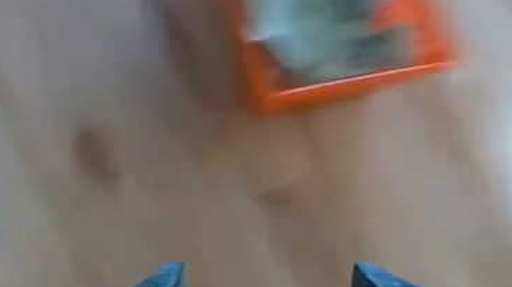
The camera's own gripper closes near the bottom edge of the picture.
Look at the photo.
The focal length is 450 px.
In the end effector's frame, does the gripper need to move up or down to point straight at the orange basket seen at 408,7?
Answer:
It's up in the gripper's frame.
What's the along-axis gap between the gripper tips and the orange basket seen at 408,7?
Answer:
Around 7.1 in to go.
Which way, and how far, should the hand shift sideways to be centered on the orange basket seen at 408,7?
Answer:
3.5 in to the right, roughly.
